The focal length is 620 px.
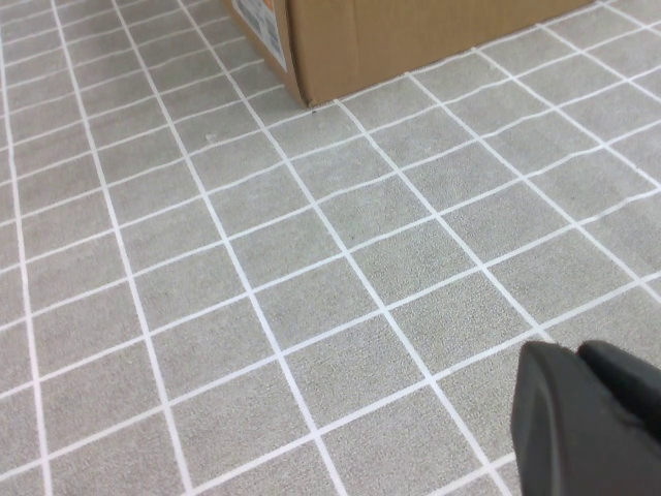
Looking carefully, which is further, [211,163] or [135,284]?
[211,163]

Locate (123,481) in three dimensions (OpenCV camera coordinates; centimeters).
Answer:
(-7.0, 7.5, 21.7)

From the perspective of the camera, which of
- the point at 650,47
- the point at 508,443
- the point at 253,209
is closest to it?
the point at 508,443

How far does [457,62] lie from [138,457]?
0.926 feet

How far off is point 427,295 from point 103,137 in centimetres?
20.6

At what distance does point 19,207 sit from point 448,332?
22.4cm

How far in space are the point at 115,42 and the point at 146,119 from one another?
0.329ft

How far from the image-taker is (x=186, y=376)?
24.2 cm

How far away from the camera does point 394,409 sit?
0.750 ft

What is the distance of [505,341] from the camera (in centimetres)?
24.3

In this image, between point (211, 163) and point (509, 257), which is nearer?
point (509, 257)

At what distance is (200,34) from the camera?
1.382ft

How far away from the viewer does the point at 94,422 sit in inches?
9.21

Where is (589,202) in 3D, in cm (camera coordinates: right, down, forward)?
(11.9, -2.7, 28.7)

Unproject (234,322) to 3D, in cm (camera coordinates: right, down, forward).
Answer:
(-3.7, 2.5, 25.6)

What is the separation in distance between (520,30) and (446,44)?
0.173ft

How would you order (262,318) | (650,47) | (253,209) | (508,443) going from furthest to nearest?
(650,47) > (253,209) > (262,318) > (508,443)

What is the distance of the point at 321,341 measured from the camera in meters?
0.251

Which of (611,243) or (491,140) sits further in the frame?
(491,140)

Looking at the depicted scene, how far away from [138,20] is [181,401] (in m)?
0.314

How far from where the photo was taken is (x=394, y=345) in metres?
0.247

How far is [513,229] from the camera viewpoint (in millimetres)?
281

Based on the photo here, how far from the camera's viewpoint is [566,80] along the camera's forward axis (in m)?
0.351
